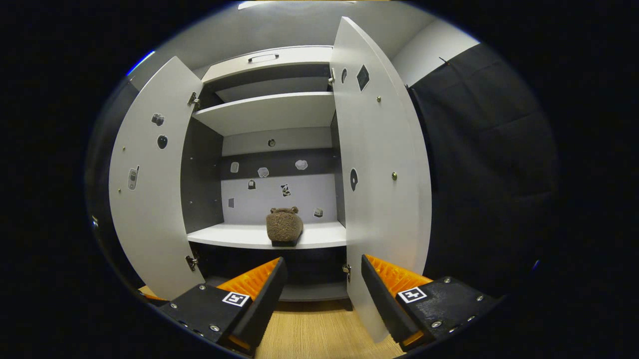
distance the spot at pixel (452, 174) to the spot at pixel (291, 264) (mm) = 962
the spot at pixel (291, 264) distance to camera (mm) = 549
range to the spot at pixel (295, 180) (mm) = 647
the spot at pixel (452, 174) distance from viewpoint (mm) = 662
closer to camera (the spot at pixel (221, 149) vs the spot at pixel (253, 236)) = spot at pixel (253, 236)
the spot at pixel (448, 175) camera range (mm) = 693
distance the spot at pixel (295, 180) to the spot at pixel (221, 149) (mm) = 386
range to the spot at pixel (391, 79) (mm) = 116
